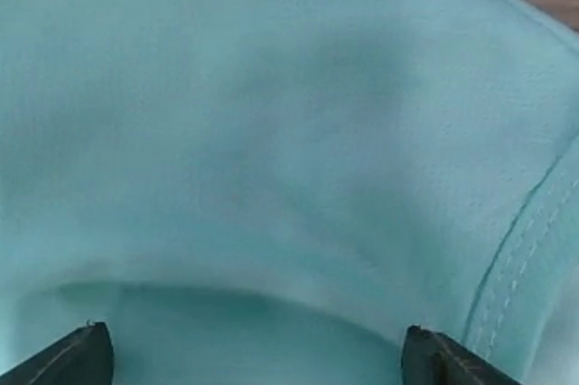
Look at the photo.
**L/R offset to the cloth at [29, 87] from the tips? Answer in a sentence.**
Taken left-right from the claw, the cloth at [29, 87] is located 4.8 centimetres left.

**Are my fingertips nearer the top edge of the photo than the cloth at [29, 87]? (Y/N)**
N.

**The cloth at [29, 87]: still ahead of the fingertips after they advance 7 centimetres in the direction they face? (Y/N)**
N

